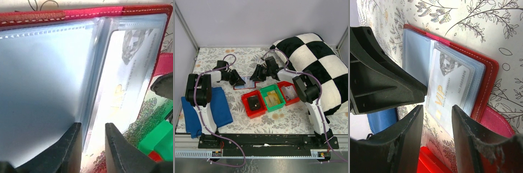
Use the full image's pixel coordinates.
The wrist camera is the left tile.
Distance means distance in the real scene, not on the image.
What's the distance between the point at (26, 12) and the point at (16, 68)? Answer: 2.2cm
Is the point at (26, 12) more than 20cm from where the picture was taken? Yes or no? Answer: No
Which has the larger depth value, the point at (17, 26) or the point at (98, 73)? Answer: The point at (98, 73)
